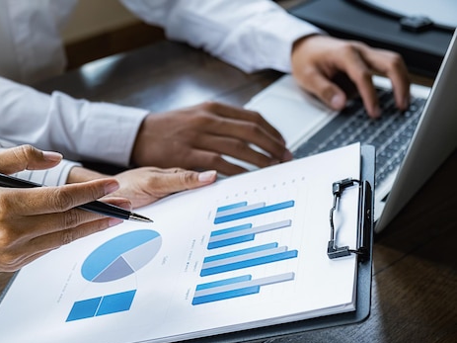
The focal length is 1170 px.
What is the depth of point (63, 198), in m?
0.77
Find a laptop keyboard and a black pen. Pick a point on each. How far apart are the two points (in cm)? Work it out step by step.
Laptop keyboard: pixel (370, 132), depth ≈ 104.6 cm
Black pen: pixel (28, 184), depth ≈ 79.4 cm
Offset in the image plane ≈ 28.6 cm
Depth offset = 104.6 - 79.4 = 25.2 cm
Total distance = √(offset in the image plane² + depth offset²) = √(28.6² + 25.2²) = 38.1 cm
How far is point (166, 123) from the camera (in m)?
1.05
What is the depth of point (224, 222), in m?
0.84
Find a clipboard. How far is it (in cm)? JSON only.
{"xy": [240, 335], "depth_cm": 73.1}
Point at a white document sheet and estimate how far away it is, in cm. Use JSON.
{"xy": [187, 269], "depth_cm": 80.8}
